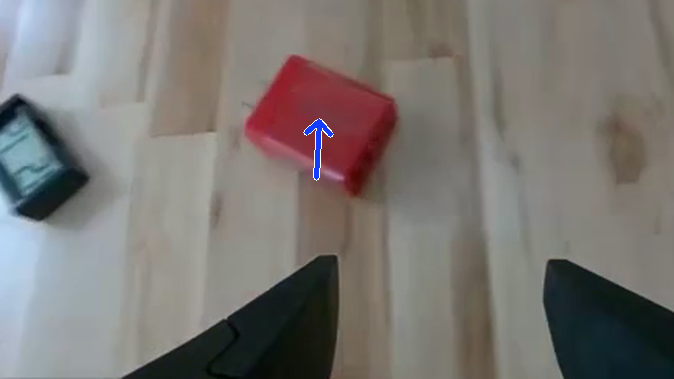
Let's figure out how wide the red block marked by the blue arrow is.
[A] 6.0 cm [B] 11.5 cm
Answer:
A
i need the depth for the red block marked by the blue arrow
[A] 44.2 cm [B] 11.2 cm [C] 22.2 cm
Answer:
C
